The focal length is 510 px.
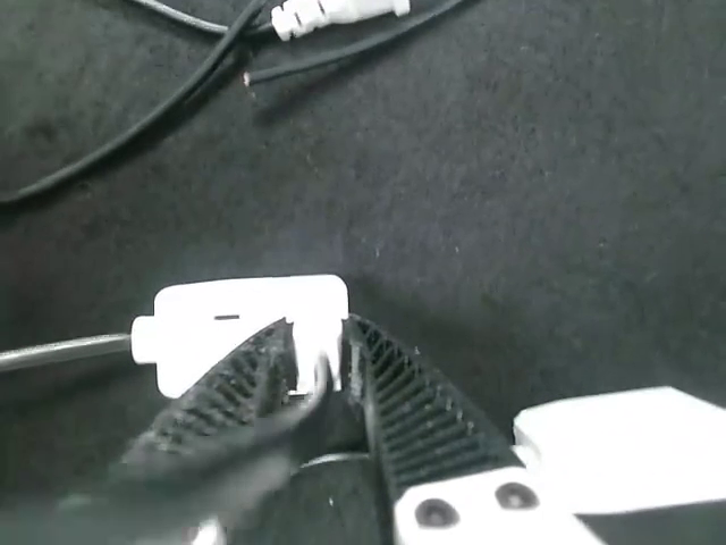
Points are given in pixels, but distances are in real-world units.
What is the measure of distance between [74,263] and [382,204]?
0.09 metres

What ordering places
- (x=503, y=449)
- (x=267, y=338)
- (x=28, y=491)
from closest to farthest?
(x=503, y=449) → (x=267, y=338) → (x=28, y=491)

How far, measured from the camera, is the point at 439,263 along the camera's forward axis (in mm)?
151

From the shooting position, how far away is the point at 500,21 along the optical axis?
0.504 feet

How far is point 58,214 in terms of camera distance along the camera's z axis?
0.488ft

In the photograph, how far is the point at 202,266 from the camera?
14.9cm

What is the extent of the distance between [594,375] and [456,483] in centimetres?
9.0

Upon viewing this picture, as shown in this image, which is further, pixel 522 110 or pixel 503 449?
pixel 522 110

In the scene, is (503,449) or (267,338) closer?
(503,449)

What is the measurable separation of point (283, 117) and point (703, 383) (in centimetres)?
14.6

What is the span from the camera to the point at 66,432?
0.483 ft

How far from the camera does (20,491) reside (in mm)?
146

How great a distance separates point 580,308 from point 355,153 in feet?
0.26

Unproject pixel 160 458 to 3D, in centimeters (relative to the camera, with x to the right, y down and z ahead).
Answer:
(-3.2, 3.2, 8.5)

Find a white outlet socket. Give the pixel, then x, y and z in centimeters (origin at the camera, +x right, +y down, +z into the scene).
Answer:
(226, 325), at (-3.4, 1.6, 13.6)

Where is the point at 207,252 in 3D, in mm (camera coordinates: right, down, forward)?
(-43, -4, 149)

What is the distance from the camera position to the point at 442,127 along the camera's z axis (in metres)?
0.15

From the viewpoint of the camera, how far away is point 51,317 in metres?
0.15
